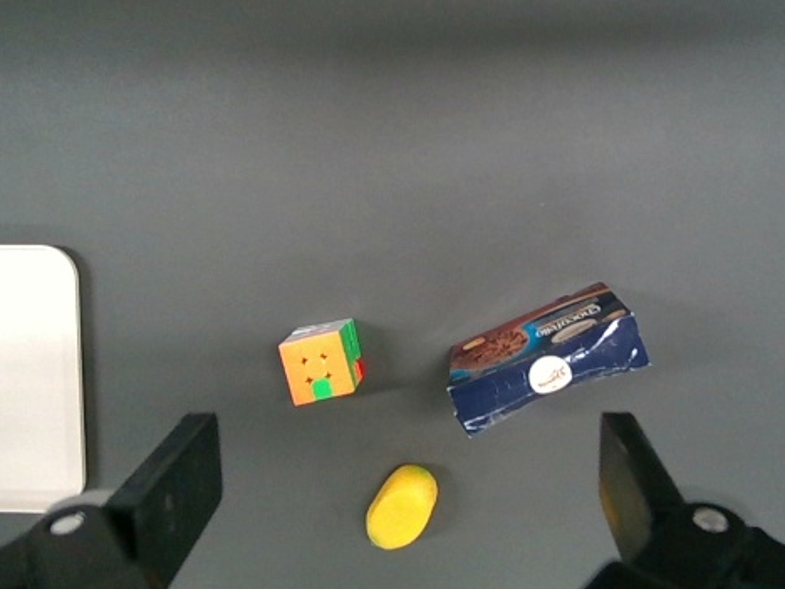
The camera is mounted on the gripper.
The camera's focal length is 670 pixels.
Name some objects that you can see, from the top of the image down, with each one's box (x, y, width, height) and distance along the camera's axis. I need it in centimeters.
blue cookie box: [448, 309, 201, 127], 50.9 cm
colorful puzzle cube: [278, 319, 86, 87], 55.8 cm

